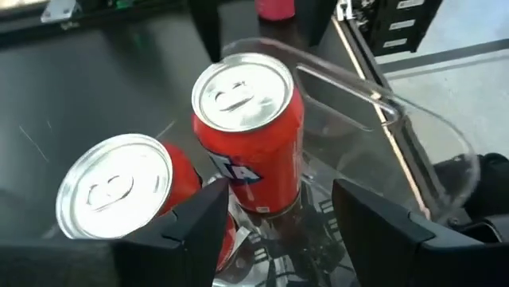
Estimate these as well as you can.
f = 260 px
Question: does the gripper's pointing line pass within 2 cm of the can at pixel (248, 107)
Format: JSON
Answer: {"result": false}

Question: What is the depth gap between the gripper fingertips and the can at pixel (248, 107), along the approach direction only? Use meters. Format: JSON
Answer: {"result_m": 0.024}

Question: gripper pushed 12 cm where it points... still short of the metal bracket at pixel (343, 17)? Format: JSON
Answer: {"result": true}

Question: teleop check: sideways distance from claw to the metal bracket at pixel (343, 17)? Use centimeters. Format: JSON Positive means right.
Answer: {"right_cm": 10.7}

